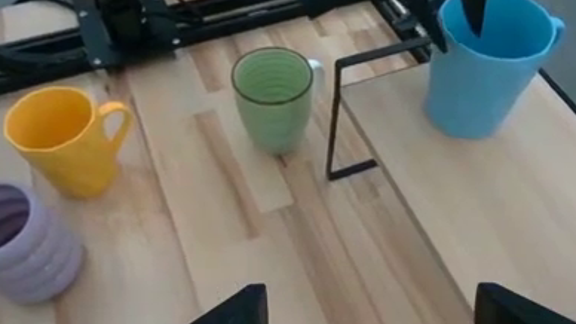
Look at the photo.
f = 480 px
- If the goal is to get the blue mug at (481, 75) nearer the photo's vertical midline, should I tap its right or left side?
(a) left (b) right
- b
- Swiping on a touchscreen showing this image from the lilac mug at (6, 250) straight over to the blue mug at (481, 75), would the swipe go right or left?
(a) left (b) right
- b
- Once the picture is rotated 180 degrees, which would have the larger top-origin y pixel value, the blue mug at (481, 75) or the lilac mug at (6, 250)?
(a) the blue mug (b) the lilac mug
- a
